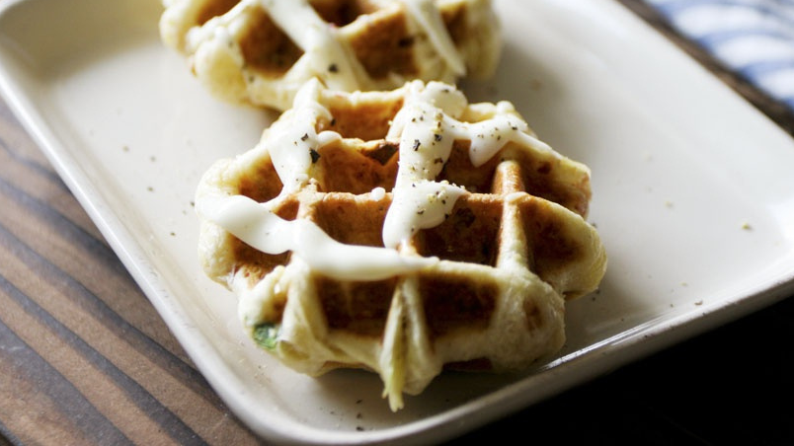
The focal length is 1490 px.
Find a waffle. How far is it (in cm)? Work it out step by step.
Pixel: (400, 234)
Edge pixels: (201, 219), (604, 255)
Apparent size = √((604 - 201)² + (255 - 219)²) = 405 px
Actual size ≈ 10.0 cm
Distance = focal length × actual size / apparent size = 1490 × 10.0 / 405 = 36.8 cm
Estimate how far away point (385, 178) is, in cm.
39.0
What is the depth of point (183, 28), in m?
0.453
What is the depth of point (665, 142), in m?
0.465
